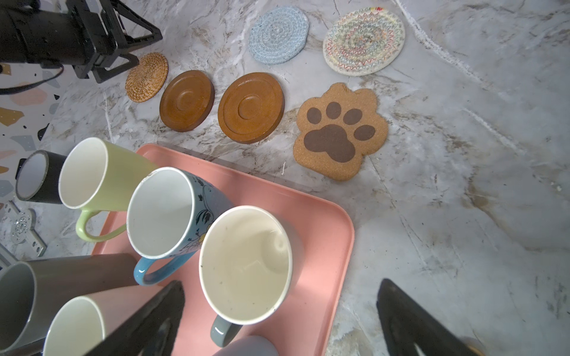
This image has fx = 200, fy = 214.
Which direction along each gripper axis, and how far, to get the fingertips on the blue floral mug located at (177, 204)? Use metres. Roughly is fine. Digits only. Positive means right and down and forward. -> [-0.13, 0.05, 0.15]
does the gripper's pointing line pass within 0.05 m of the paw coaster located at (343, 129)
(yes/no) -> No.
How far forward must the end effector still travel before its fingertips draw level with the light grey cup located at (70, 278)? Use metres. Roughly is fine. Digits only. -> 0.10
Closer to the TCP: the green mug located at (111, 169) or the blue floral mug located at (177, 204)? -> blue floral mug
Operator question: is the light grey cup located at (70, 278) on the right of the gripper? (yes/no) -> No.
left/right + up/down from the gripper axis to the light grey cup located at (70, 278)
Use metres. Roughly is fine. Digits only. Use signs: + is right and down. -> [-0.24, 0.12]
